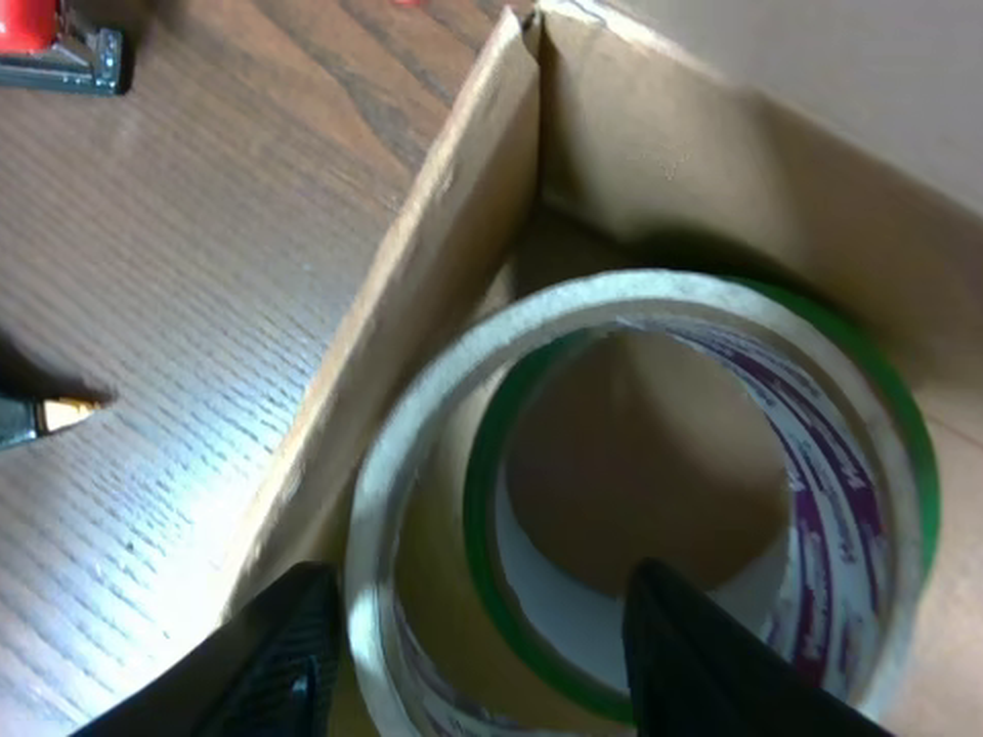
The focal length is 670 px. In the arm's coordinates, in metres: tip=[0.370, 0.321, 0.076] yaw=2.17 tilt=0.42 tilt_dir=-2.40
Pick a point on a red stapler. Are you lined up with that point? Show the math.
Red stapler: pixel (1, 41)
Where the gripper would land: (499, 492)
Offset right in the image ≈ -0.107 m
Offset up in the image ≈ 0.104 m
Image right, in the arm's axes = (cos(yaw), sin(yaw)) = (cos(2.17), sin(2.17)) = (-0.564, 0.826)
Image up, in the arm's axes = (-sin(yaw), cos(yaw)) = (-0.826, -0.564)
Move = offset right × image right + offset up × image up = -0.107 × (-0.564, 0.826) + 0.104 × (-0.826, -0.564) = (-0.026, -0.147) m
Target = tip + move = (0.370, 0.321) + (-0.026, -0.147) = (0.344, 0.174) m
Distance to move = √((-0.026)² + (-0.147)²) = 0.149 m
Lined up (within 0.02 m)? 0.149 ≥ 0.02, so no
